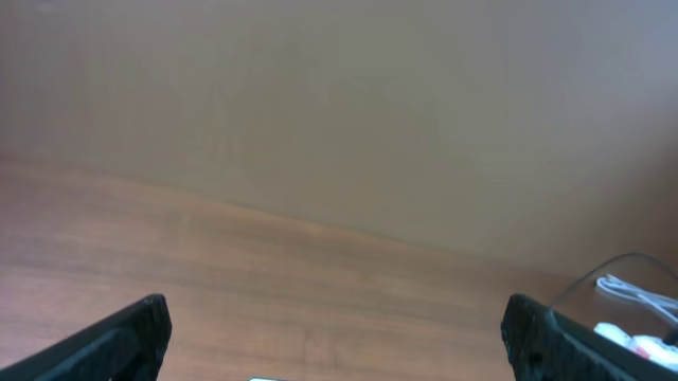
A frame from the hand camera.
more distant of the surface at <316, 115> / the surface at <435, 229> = surface at <435, 229>
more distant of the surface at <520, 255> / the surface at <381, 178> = surface at <520, 255>
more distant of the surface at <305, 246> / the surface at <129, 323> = surface at <305, 246>
